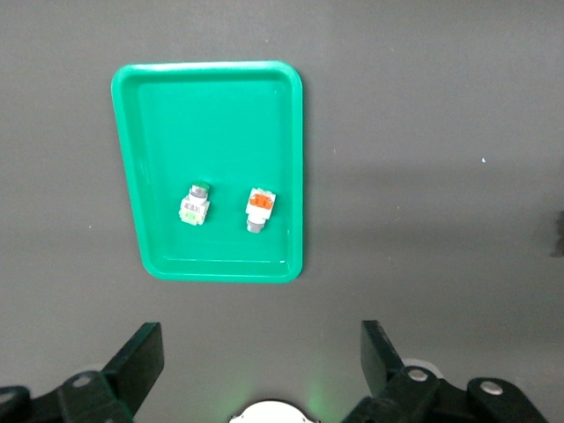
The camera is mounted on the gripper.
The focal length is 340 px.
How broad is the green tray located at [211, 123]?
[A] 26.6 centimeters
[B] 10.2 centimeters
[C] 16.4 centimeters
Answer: [A] 26.6 centimeters
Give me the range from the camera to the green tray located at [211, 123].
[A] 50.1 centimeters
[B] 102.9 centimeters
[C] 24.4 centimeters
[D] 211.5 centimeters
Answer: [A] 50.1 centimeters
